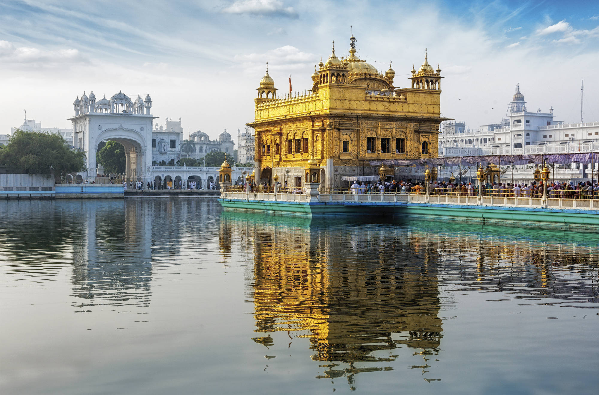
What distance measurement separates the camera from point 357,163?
3984cm

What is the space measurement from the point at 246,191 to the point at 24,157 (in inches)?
1216

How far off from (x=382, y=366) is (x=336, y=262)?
9475mm

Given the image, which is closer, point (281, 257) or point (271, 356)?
point (271, 356)

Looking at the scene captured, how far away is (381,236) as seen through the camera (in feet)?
81.9

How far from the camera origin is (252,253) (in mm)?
19953

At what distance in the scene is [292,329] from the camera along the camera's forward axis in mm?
9992

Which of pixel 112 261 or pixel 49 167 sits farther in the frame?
pixel 49 167

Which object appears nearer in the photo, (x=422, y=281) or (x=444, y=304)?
(x=444, y=304)

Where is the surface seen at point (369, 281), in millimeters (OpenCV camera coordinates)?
(1456, 1760, 14242)

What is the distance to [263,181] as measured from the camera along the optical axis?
153 ft

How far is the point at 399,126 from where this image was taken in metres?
40.7

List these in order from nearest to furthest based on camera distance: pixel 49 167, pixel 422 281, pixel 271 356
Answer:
pixel 271 356 → pixel 422 281 → pixel 49 167

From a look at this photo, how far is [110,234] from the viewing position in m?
26.4

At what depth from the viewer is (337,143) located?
128 ft

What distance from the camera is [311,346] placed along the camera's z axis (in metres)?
9.04

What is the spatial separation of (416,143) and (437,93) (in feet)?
11.0

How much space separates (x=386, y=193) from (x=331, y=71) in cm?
870

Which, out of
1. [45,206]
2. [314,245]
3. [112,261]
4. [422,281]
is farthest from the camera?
[45,206]

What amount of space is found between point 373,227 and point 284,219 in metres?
6.53

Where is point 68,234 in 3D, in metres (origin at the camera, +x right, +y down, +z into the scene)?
(-8.93, 1.42, 26.30)

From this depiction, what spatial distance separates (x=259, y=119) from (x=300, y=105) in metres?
5.35

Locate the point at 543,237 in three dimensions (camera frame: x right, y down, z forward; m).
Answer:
(8.37, 1.37, 23.38)
